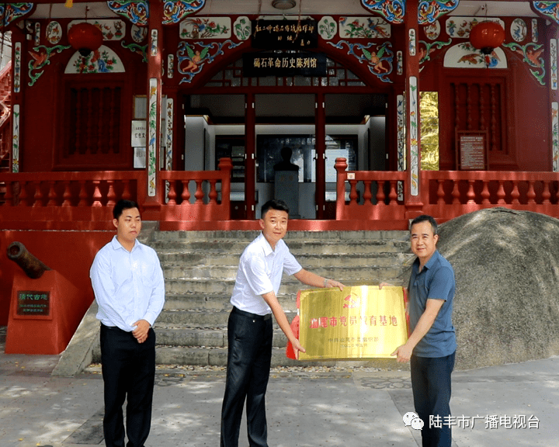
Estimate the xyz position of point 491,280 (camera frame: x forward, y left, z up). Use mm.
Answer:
(5727, -2161, -581)

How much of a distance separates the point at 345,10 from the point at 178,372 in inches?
283

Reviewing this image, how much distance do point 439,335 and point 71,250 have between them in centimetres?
671

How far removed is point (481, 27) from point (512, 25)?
107 centimetres

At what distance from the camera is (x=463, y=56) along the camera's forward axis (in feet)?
33.0

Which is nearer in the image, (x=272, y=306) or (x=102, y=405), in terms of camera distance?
(x=272, y=306)

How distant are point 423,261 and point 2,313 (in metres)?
7.34

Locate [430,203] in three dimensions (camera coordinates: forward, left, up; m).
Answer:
(9.73, -2.61, 0.34)

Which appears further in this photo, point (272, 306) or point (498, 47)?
point (498, 47)

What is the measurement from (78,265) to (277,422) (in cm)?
527

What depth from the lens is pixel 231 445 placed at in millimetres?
3240

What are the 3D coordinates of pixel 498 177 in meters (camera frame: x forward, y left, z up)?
(8.91, -3.46, 0.73)

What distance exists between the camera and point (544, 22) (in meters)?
10.0

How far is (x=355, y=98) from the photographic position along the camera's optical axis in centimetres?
1438

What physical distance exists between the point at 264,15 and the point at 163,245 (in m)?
4.71

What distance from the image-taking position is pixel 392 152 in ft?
34.0

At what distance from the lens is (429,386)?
9.34 feet

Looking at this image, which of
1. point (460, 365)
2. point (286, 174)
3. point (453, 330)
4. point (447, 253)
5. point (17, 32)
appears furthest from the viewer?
point (286, 174)

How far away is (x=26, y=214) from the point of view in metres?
8.81

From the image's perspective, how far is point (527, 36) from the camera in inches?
397

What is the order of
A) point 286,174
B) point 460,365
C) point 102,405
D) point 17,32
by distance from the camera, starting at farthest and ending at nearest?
1. point 286,174
2. point 17,32
3. point 460,365
4. point 102,405

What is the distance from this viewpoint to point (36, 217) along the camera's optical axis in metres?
8.78
